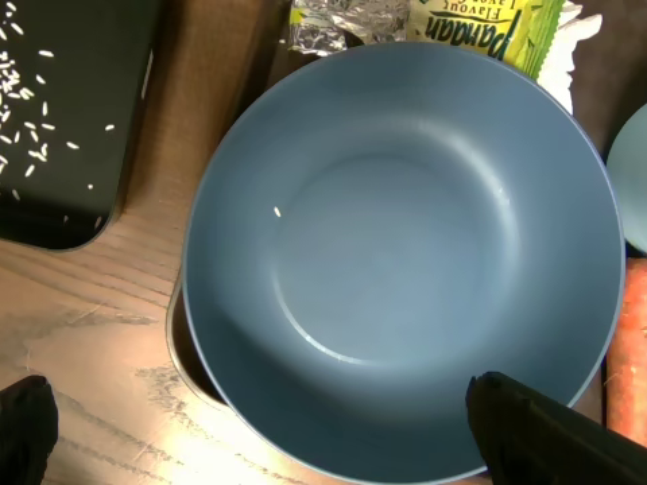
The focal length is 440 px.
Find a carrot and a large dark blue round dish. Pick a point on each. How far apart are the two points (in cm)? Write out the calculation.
Carrot: pixel (638, 356), depth ~ 22.8 cm
Large dark blue round dish: pixel (405, 253), depth ~ 24.3 cm
Difference in the image plane ~ 13.0 cm
Depth difference = 24.3 - 22.8 = 1.5 cm
Straight-line distance = sqrt(difference in the image plane**2 + depth difference**2) = sqrt(13.0**2 + 1.5**2) = 13.1 cm
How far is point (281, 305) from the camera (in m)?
0.241
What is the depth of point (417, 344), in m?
0.245
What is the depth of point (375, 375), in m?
0.244
